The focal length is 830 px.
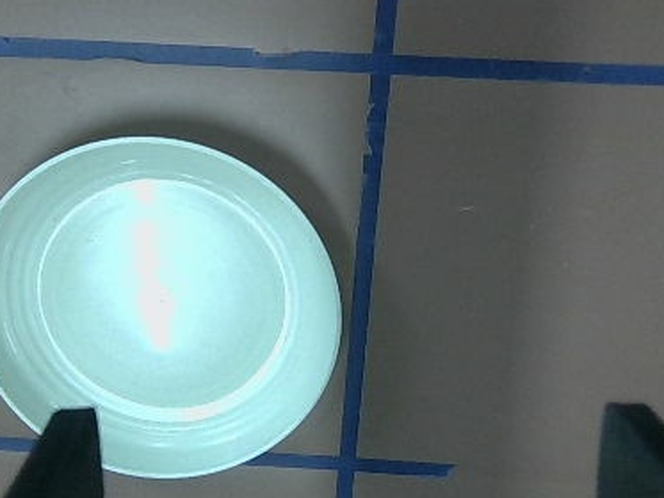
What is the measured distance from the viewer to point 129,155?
1.340 feet

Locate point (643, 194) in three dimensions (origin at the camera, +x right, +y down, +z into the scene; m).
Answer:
(0.160, -0.028, 0.436)

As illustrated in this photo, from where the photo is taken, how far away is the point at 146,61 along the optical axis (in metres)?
0.409

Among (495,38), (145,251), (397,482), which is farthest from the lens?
(397,482)

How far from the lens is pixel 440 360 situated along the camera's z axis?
1.543 ft

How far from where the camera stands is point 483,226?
1.449 feet

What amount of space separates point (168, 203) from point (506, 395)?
21.8cm

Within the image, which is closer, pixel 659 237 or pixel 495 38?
pixel 495 38

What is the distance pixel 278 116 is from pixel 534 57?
129 mm

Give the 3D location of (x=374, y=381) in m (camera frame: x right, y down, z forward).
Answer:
(0.024, 0.075, 0.475)

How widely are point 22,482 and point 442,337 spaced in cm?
36.3

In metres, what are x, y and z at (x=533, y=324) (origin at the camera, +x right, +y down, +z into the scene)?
(0.110, 0.041, 0.463)

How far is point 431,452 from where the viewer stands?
0.493 m

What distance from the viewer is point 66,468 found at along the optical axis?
0.123 metres

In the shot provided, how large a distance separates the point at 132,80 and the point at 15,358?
0.168m

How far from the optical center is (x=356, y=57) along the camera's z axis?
0.410m

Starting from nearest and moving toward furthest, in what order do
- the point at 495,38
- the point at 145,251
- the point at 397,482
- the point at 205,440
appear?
1. the point at 495,38
2. the point at 145,251
3. the point at 205,440
4. the point at 397,482

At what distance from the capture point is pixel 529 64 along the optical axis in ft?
1.352

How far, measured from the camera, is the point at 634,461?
0.443 feet

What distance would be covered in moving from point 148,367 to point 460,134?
212 mm

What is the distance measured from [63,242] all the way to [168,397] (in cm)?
10.6

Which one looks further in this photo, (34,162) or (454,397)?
(454,397)
